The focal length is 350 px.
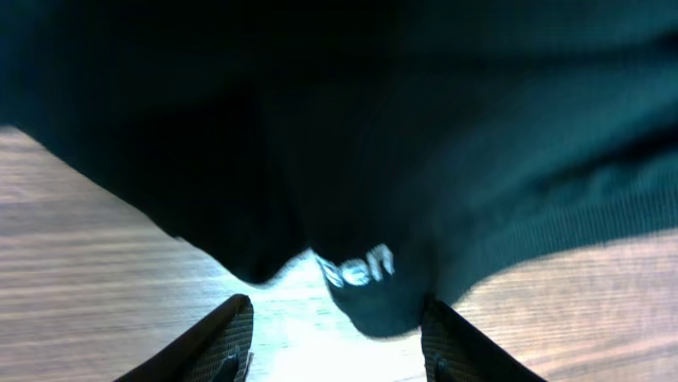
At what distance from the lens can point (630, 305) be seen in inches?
5.76

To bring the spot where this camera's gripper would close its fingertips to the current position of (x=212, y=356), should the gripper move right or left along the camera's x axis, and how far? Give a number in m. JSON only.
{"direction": "left", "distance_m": 0.025}

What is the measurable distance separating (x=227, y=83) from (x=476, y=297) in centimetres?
11.6

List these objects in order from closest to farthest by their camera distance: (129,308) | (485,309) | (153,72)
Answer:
(153,72), (129,308), (485,309)

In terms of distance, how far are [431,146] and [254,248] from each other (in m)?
0.064

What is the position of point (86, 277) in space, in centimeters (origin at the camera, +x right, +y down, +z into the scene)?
(-7.8, 2.6, 10.5)

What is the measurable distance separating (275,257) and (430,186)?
0.179 feet

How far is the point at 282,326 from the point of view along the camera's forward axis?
0.414 ft

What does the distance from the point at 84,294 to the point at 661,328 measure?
237mm

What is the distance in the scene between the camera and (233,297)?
88 millimetres

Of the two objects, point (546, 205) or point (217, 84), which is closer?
point (217, 84)

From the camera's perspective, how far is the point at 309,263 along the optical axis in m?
0.114

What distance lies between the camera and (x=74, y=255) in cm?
10.1

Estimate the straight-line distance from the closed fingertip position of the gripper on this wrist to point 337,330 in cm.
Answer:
4.0

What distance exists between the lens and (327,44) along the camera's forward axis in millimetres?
96

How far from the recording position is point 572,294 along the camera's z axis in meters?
0.138

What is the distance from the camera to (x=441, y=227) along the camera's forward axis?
116 millimetres

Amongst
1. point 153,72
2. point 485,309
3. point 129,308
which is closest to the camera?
point 153,72

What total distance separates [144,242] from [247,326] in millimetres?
40

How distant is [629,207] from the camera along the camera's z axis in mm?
120

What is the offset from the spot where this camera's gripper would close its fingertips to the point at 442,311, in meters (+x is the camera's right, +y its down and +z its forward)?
(0.026, -0.005, -0.013)

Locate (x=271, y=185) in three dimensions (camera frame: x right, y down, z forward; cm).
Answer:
(-2.0, -0.2, 10.3)

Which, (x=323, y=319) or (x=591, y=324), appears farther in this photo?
(x=591, y=324)

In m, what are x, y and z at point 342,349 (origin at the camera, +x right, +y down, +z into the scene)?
(0.001, 0.063, 0.136)

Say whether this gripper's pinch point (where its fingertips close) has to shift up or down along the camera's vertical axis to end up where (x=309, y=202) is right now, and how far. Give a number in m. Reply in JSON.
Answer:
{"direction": "up", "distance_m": 0.031}

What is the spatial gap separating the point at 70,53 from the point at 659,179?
0.182 m
